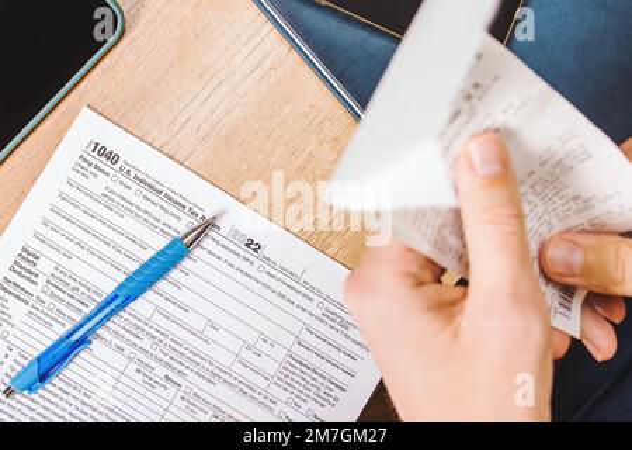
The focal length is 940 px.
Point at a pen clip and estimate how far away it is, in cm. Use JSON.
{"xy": [61, 366], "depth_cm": 51.0}
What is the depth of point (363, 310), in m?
0.472
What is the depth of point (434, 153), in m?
0.418
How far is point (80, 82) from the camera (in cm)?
50.4
